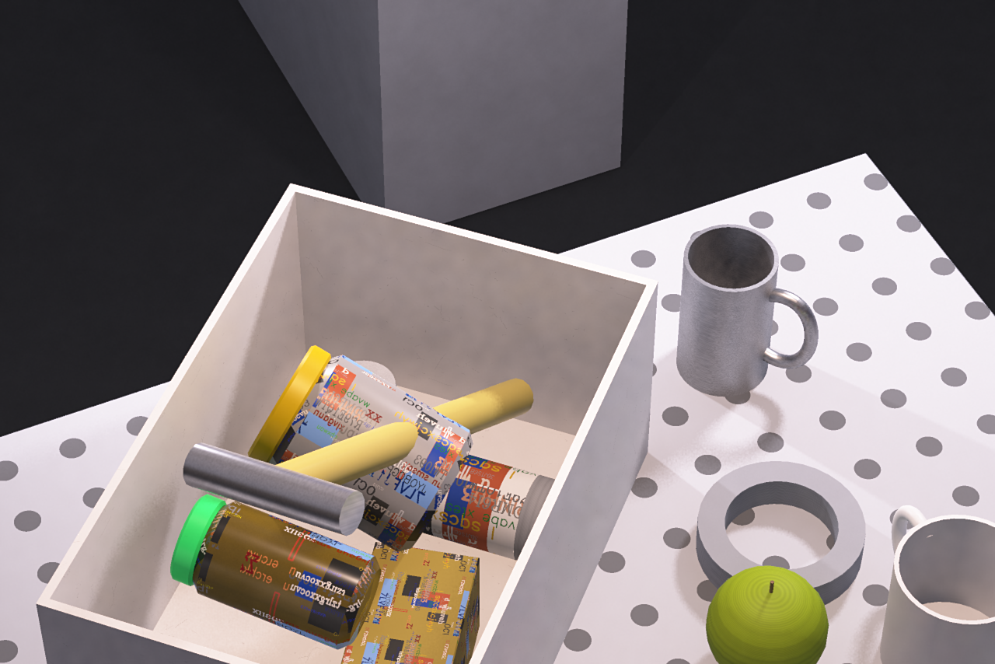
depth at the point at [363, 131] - 3.32m.
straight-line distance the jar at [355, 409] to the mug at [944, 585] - 0.41m.
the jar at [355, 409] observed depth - 1.82m.
